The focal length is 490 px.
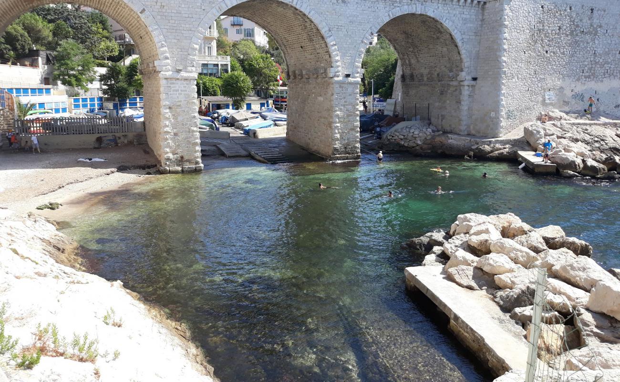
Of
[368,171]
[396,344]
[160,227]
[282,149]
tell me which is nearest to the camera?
[396,344]

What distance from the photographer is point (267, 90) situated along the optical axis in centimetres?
5162

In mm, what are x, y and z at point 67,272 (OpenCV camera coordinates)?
(-4194, 1409, 8461)

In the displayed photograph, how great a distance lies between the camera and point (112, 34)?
5941 centimetres

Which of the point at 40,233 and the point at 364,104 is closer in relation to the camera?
the point at 40,233

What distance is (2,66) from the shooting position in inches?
1353

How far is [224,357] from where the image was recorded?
23.3 ft

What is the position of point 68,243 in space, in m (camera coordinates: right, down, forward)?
(-5.52, 1.20, 11.19)

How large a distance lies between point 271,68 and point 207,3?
33.3m

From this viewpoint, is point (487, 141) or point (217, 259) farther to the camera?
point (487, 141)

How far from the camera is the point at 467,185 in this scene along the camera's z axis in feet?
59.6

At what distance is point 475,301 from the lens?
8.03 meters

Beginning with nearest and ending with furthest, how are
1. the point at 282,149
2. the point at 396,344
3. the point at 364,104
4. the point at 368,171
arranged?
the point at 396,344 < the point at 368,171 < the point at 282,149 < the point at 364,104

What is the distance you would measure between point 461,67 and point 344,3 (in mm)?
7363

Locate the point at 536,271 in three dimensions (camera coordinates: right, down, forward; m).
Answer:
(4.09, 1.46, 8.83)

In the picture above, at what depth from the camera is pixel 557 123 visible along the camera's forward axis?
24.3m

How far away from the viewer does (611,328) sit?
7.01m

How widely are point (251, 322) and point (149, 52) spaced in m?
14.0

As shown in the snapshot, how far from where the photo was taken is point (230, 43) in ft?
243

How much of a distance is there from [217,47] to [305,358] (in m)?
70.2

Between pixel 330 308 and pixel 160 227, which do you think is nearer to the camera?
pixel 330 308

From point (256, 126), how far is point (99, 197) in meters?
16.5

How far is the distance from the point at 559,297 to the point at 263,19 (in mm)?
18466
